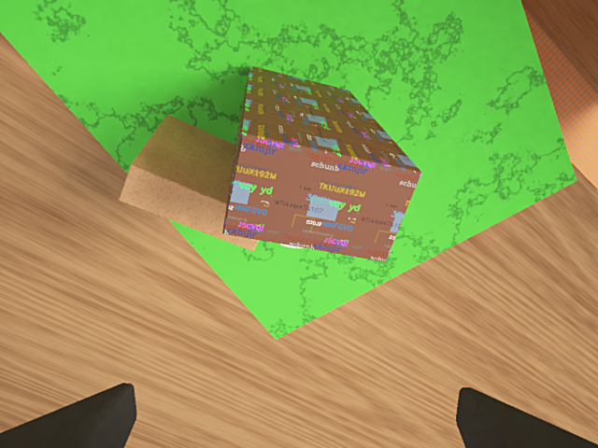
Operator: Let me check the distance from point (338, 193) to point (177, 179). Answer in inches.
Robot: 5.7
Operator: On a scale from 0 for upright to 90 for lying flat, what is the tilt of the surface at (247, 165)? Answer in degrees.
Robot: 90
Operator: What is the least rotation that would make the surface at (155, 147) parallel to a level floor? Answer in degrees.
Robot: 90
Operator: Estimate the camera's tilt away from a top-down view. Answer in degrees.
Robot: 29
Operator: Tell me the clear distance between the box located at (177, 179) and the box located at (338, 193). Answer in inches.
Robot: 0.8
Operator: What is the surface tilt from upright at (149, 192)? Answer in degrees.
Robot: 90
